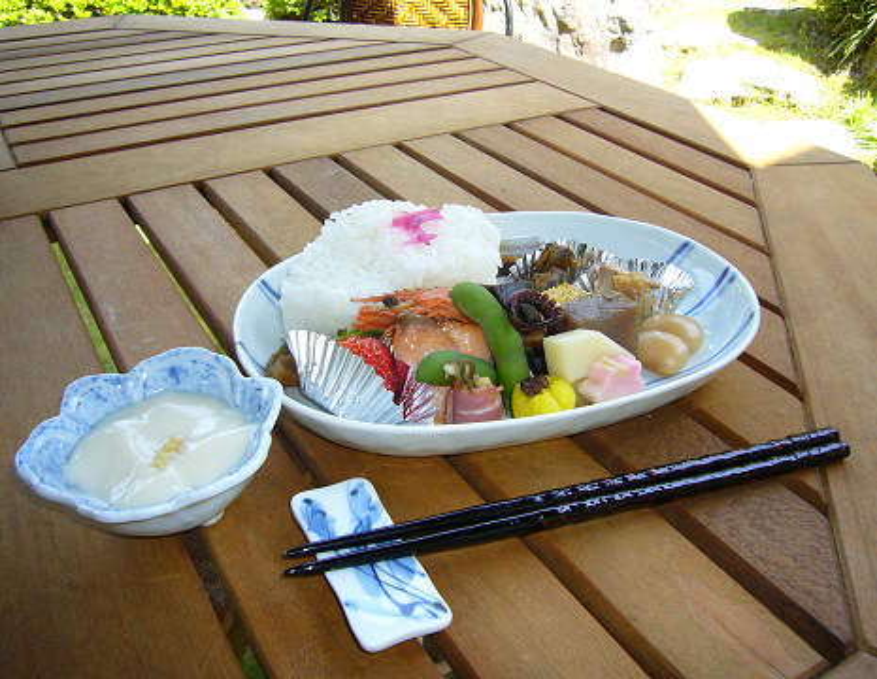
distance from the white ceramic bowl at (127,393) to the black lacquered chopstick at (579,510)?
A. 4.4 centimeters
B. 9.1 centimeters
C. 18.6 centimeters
C
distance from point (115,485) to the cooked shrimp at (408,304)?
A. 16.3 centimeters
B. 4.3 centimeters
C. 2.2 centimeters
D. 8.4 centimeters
A
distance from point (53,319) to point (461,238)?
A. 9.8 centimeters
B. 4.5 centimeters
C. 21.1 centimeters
C
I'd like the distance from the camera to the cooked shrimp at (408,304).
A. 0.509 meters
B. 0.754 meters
A
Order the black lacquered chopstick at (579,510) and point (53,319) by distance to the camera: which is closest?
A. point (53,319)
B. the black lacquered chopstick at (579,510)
B
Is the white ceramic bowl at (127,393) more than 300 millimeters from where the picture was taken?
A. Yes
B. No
A
